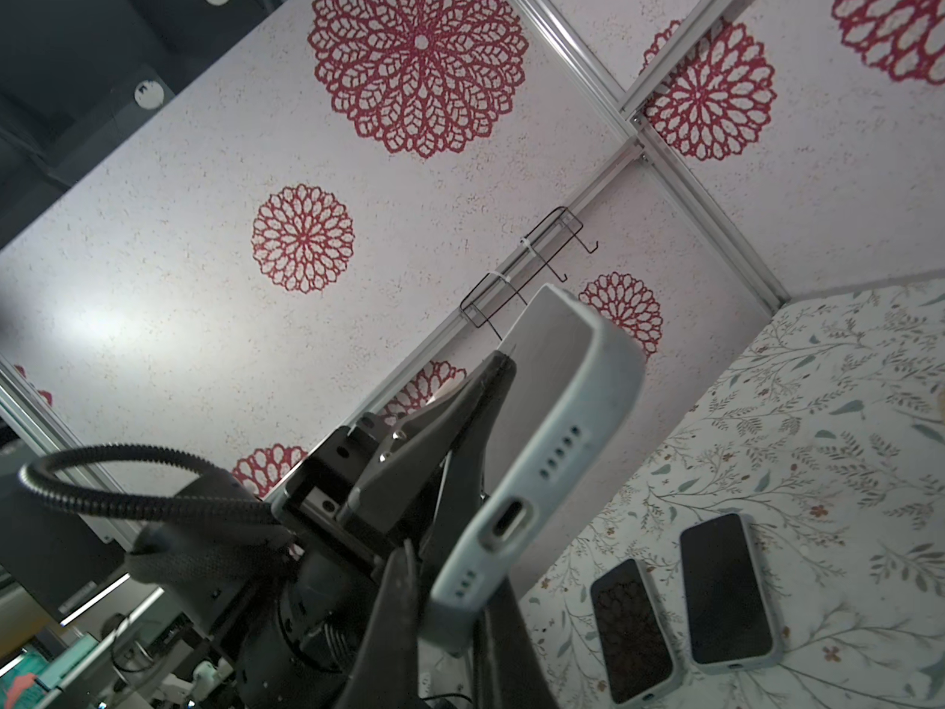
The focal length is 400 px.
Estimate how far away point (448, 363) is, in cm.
68.4
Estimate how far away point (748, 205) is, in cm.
66.3
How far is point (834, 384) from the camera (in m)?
0.481
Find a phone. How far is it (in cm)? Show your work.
Position in the image: (736, 641)
Opposite edges: (702, 523), (740, 669)
Apparent size = sqrt((740 - 702)^2 + (669 - 523)^2) = 151 px
True size ≈ 13.9 cm
Distance from the camera = focal length * true size / apparent size = 400 * 13.9 / 151 = 36.8 cm
